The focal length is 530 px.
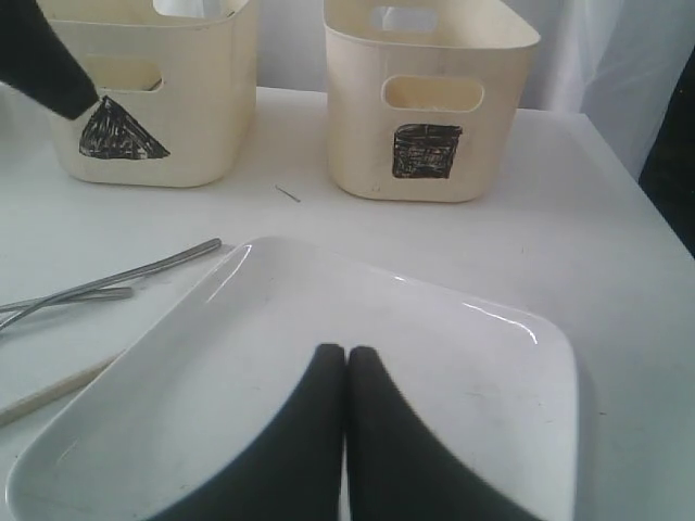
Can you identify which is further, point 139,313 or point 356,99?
point 356,99

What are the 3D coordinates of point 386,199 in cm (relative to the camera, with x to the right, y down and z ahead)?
(3.8, -3.6, 51.2)

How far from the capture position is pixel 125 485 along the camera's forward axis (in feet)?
0.885

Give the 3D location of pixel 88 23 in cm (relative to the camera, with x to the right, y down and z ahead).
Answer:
(-20.0, -16.6, 41.9)

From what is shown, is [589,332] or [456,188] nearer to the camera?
[589,332]

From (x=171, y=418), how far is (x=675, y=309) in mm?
358

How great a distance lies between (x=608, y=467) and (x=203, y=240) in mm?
329

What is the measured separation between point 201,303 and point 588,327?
271 millimetres

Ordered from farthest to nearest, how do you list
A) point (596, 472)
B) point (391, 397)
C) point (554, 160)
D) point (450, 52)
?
point (554, 160)
point (450, 52)
point (596, 472)
point (391, 397)

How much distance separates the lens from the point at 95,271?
0.408m

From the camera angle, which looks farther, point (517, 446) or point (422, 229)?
point (422, 229)

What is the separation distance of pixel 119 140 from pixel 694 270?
19.61 inches

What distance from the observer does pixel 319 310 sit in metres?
0.377

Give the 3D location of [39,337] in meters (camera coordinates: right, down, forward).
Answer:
(-0.198, 0.065, 0.350)

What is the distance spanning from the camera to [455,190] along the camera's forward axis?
1.647 feet

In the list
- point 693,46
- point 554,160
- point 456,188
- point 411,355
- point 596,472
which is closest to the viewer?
point 596,472

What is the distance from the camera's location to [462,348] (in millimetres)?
348

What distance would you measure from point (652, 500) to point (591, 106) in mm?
599

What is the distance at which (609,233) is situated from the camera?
0.479 meters

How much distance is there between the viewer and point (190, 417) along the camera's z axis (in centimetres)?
30.4

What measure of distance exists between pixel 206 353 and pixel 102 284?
0.358 feet

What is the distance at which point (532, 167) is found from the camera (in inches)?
22.86

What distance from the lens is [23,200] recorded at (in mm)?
486
